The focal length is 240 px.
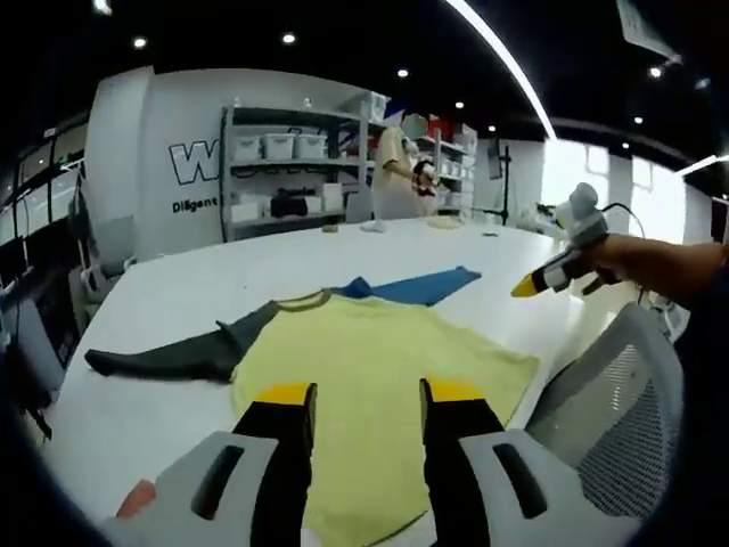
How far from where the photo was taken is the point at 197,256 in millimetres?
772

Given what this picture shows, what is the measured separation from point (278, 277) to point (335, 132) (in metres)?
2.88

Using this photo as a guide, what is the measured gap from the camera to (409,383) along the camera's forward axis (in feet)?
0.90

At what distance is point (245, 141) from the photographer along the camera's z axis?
1713 millimetres

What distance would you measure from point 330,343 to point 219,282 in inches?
16.23

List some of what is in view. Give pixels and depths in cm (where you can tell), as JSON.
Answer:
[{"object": "mesh-backed chair", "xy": [615, 400]}, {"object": "person", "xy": [400, 172], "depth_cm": 157.4}]

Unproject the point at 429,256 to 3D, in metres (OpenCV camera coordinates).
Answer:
(0.204, -0.055, 0.807)

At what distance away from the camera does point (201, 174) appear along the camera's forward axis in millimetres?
1917

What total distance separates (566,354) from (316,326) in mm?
436

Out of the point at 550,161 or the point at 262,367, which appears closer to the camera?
the point at 262,367

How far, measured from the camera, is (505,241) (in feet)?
3.76

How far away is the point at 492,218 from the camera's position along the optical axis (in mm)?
1779

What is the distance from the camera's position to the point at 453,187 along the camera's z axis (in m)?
4.25

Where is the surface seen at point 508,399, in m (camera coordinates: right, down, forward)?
(0.172, 0.156, 0.234)

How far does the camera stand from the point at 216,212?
2158mm

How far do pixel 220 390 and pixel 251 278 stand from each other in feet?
1.30

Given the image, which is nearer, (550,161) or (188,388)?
(188,388)
